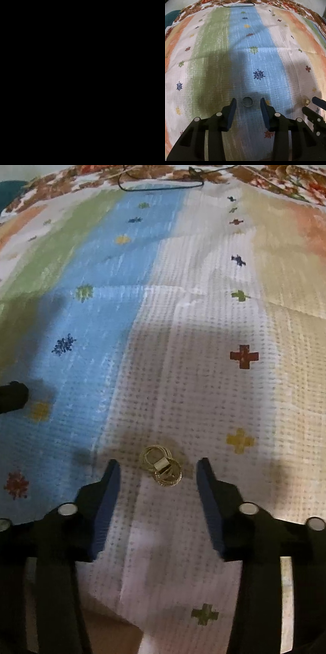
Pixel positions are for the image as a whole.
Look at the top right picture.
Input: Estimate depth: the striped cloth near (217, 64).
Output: 15.1 cm
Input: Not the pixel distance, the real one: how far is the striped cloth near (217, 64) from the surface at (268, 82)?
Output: 11.0 cm
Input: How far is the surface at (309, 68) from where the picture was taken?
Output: 15.4 cm
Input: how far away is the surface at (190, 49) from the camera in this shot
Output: 16.4 cm
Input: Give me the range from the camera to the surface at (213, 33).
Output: 18.2 cm
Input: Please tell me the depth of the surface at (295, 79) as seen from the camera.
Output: 14.4 cm
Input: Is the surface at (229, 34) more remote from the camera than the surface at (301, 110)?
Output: yes
